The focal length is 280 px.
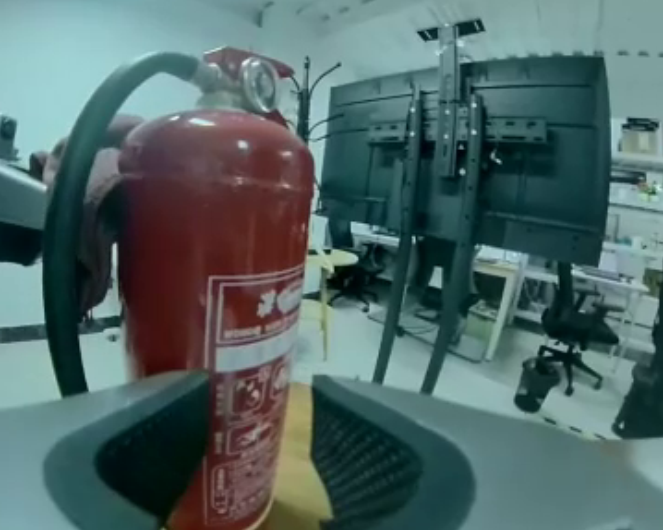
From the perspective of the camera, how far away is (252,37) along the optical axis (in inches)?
75.88

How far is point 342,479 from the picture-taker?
0.317 ft

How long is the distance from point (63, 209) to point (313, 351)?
206.7 cm

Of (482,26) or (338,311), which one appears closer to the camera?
(482,26)

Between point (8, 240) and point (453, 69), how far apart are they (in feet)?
4.03

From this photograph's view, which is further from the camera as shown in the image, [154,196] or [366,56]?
[366,56]

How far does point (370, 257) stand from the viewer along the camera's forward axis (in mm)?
3321

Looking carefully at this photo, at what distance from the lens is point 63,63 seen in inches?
36.81

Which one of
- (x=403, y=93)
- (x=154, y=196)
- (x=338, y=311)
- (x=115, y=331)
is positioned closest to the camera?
(x=154, y=196)

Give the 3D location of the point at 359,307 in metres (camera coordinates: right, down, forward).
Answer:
(0.293, 0.442, 2.979)

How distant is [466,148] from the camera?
91.4 centimetres

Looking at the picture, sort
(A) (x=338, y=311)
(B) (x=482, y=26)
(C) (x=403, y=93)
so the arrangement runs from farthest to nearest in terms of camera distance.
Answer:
(A) (x=338, y=311) → (C) (x=403, y=93) → (B) (x=482, y=26)

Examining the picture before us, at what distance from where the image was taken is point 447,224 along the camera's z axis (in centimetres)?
102.1

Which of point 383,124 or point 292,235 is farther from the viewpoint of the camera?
point 383,124

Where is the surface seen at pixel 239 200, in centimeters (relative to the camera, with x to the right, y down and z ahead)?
(-4.1, -2.9, 11.9)

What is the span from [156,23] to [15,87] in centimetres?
110.4

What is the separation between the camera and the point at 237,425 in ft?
0.49

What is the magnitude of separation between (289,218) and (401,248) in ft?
3.10

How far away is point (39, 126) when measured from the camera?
95.7 centimetres

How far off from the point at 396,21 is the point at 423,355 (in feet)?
9.78

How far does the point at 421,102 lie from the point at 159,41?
187.4cm

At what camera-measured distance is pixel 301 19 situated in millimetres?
2101

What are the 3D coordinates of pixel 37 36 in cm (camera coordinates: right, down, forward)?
(-171.0, -139.6, 73.5)
